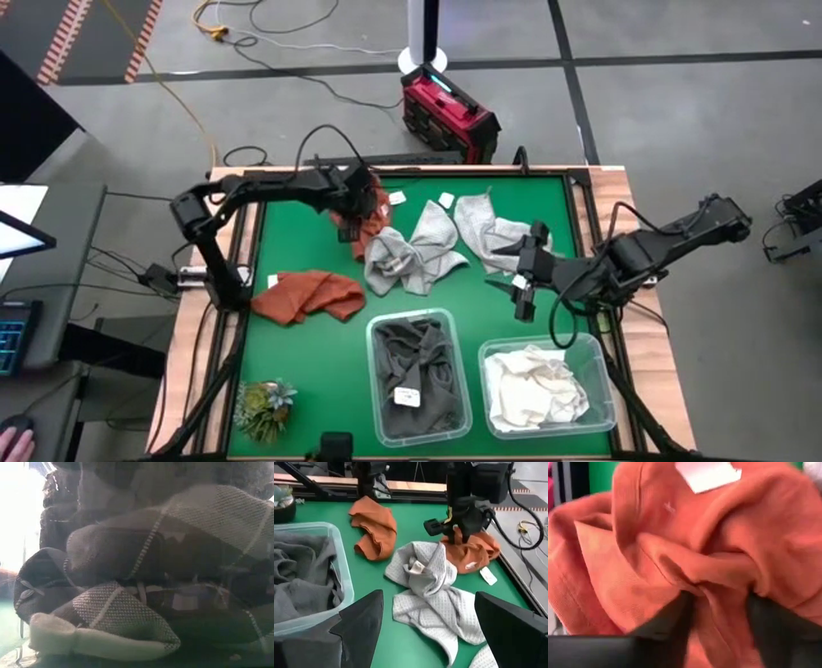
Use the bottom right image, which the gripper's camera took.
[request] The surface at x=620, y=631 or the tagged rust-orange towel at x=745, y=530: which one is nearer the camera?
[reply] The tagged rust-orange towel at x=745, y=530, it seems.
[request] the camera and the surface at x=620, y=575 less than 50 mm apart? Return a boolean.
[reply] false
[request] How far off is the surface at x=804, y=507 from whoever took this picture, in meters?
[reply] Its depth is about 0.087 m.
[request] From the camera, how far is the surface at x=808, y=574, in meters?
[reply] Roughly 0.086 m.
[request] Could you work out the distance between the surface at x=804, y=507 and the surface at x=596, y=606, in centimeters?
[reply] My estimate is 13.5 cm.
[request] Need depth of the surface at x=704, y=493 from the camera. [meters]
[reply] Somewhere near 0.113 m.
